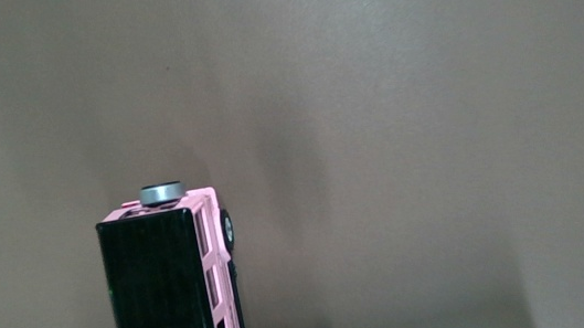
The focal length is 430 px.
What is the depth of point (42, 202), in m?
0.21
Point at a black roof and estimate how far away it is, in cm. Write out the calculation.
Location: (151, 251)
Endpoints: (112, 304), (204, 286)
Apparent size = √((204 − 112)² + (304 − 286)²) = 94 px
Physical size ≈ 3.5 cm
Distance = focal length × physical size ÷ apparent size = 430 × 3.5 ÷ 94 = 16.0 cm
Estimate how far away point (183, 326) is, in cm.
15.6
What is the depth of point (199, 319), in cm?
15.6
